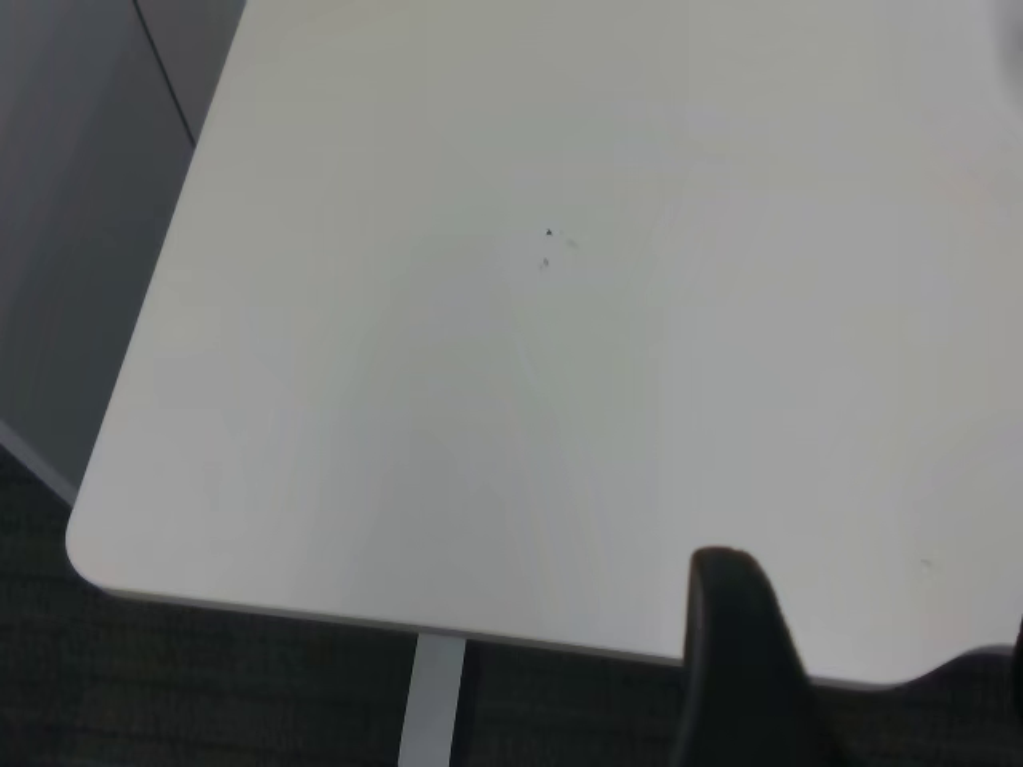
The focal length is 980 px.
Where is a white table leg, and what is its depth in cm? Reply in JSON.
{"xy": [432, 707], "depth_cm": 135.0}
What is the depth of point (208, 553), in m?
0.49
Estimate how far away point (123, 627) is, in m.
1.42
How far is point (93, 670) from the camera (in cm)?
139.2
